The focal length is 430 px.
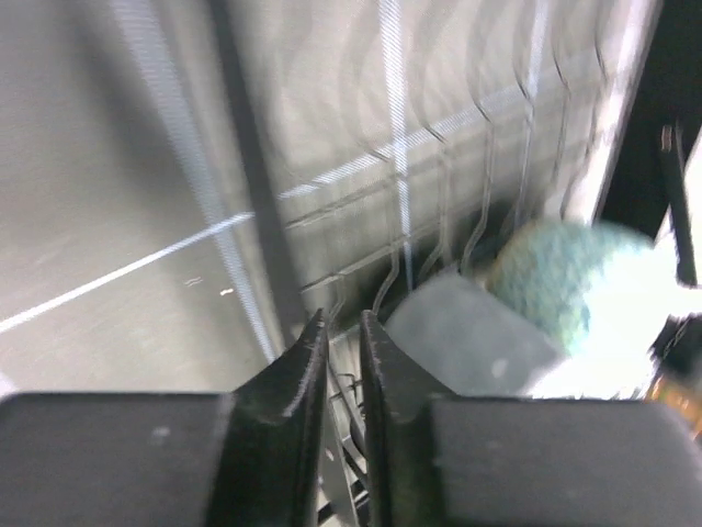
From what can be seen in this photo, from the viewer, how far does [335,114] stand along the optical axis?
199 millimetres

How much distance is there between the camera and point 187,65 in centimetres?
15.5

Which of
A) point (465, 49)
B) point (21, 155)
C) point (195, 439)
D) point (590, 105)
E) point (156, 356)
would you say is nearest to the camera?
point (195, 439)

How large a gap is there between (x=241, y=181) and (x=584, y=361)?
21.1cm

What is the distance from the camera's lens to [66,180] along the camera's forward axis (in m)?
0.150

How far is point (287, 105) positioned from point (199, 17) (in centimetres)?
4.7

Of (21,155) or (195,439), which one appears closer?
(195,439)

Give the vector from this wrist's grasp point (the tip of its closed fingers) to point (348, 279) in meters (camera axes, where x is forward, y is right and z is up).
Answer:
(0.106, 0.001, 0.010)

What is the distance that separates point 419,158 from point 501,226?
4.56 inches

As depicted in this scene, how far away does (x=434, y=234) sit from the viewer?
284 millimetres

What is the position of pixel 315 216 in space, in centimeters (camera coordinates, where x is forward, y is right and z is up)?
(22.0, -1.9, 2.5)

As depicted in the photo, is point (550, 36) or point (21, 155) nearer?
point (21, 155)

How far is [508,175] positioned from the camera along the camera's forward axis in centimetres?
30.0

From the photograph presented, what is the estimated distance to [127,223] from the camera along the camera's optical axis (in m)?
0.169

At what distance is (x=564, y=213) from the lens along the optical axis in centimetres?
37.5

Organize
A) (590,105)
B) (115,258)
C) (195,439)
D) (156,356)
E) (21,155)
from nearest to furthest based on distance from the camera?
(195,439) → (21,155) → (115,258) → (156,356) → (590,105)

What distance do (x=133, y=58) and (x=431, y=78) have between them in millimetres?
141

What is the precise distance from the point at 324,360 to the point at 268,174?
4.34 inches

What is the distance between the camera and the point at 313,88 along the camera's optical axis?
0.187 m

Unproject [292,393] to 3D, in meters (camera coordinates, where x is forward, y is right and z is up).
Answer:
(0.079, -0.011, -0.023)

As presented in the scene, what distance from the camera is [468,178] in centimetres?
27.7

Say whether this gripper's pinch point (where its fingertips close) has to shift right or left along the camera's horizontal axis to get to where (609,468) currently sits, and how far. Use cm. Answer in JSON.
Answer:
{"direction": "right", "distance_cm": 2.2}

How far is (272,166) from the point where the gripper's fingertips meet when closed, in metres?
0.083

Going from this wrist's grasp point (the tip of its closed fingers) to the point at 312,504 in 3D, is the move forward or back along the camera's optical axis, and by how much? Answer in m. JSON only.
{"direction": "back", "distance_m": 0.066}

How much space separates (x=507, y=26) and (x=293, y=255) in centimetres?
17.2

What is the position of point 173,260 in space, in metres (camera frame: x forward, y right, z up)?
(0.187, -0.078, 0.002)

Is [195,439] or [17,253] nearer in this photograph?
[195,439]
